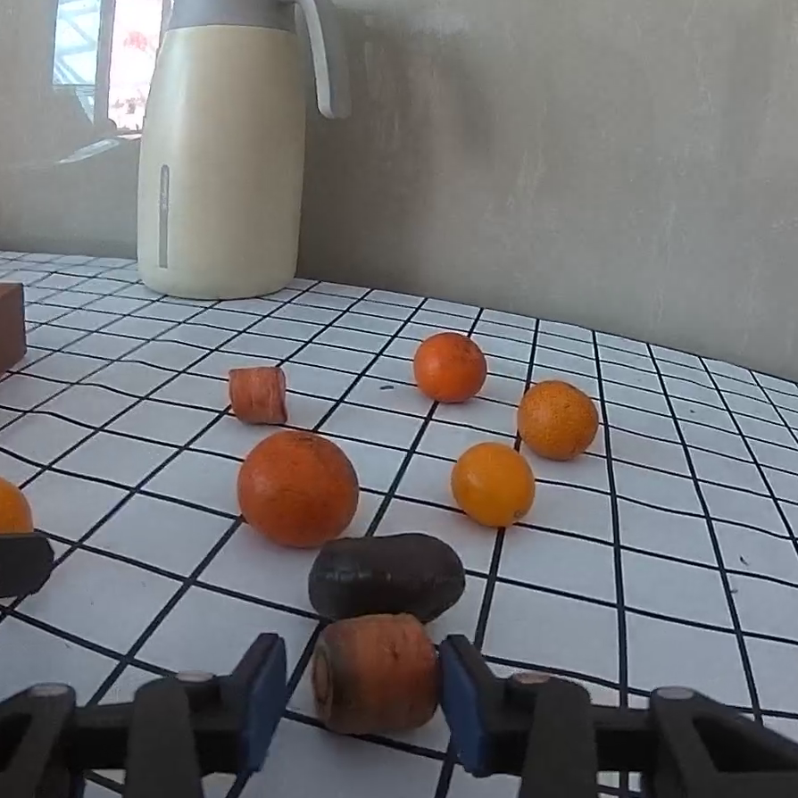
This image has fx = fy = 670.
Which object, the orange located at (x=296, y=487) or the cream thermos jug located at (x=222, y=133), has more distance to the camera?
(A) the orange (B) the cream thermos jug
(B)
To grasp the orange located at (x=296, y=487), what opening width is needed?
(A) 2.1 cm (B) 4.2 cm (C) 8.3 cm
(B)
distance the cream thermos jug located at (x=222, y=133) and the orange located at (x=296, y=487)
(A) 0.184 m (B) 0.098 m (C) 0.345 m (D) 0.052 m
(C)
